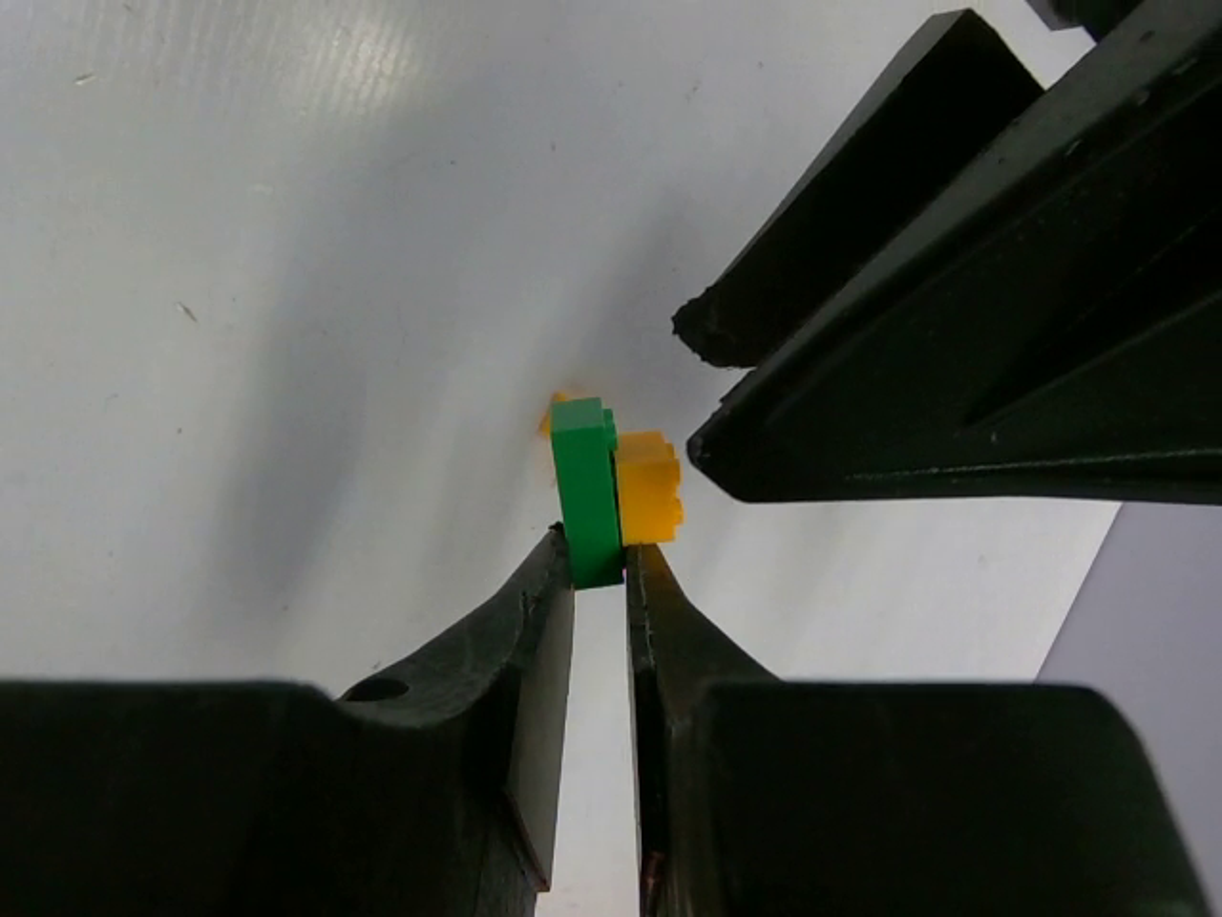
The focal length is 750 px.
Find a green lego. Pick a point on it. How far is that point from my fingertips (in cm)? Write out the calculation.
Where the fingertips would meet: pixel (599, 548), depth ≈ 14.9 cm
Green lego: pixel (583, 438), depth ≈ 12.7 cm
Ahead = object depth - fingertip depth = 12.7 - 14.9 = -2.2 cm
Right of the fingertips ≈ -0.2 cm
Down from the fingertips ≈ -2.1 cm
Total distance = √(ahead² + right² + down²) = √((-2.2)² + (-0.2)² + (-2.1)²) = 3.0 cm
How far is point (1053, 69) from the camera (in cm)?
34.7
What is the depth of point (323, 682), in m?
0.26
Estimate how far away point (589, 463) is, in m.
0.13
